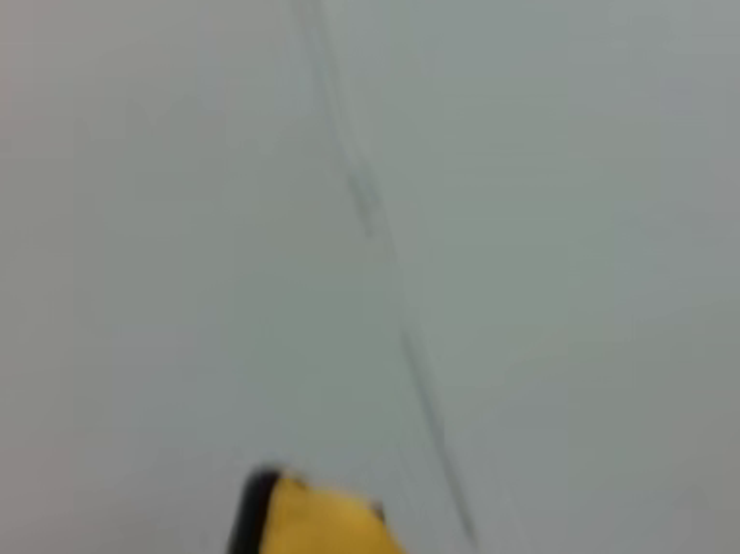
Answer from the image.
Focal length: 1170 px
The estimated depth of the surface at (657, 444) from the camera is 0.879 m.
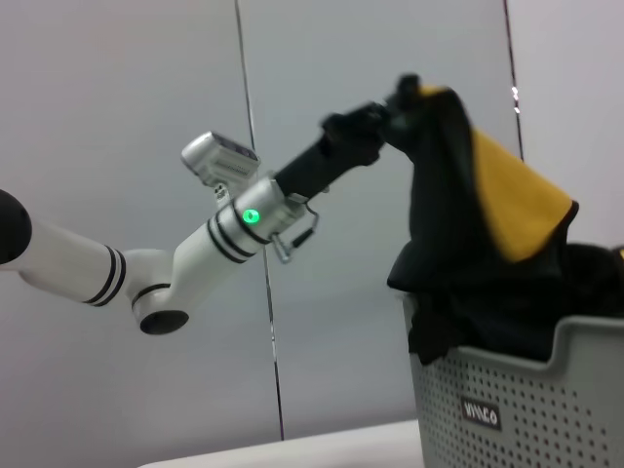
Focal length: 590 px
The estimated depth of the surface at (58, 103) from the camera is 0.784 m.
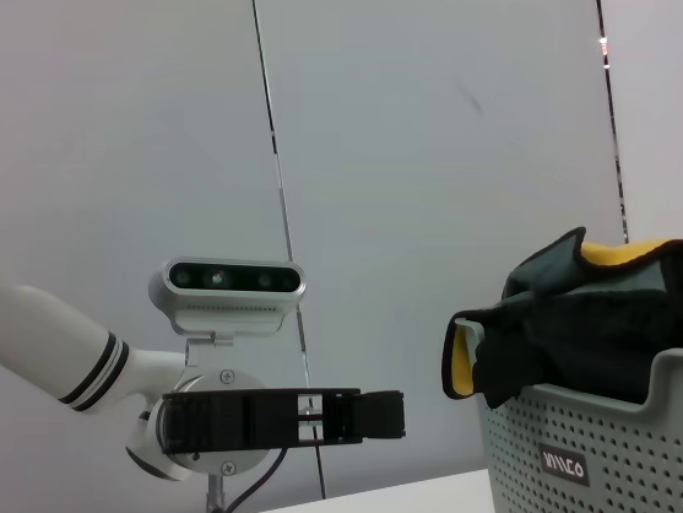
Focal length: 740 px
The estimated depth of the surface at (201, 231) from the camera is 0.824 m.
